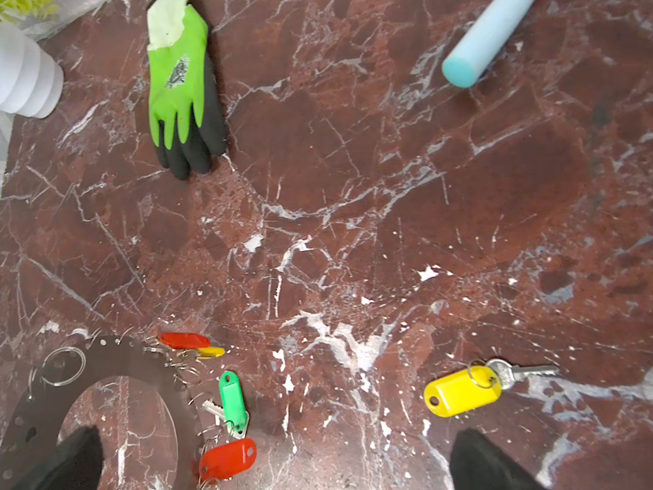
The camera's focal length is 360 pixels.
Give me the direct distance from the surface at <584, 285> to the tabletop at <380, 184>. I need it in centimetres. Return JSON.
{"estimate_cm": 14}
Checking: how far is the tabletop at <380, 184> from my camera right now? I need it in centimetres. Return JSON.
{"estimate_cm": 30}
I need to know if the surface at <393, 354> is closer than 20 centimeters to the camera. Return JSON.
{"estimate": false}
Range to the surface at <247, 387>? I need it in centimetres. Return JSON.
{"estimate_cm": 32}
Judging by depth only, is the surface at <544, 104> nearer to the viewer than the surface at <216, 382>? Return JSON.
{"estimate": true}
